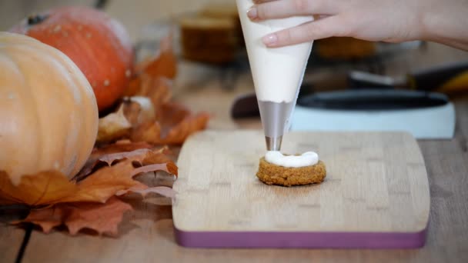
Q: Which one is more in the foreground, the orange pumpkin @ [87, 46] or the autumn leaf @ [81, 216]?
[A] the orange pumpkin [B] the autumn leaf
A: [B]
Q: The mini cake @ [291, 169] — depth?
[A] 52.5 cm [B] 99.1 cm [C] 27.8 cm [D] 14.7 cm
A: [B]
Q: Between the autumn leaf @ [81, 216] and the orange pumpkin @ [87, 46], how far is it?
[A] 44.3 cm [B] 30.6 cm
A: [B]
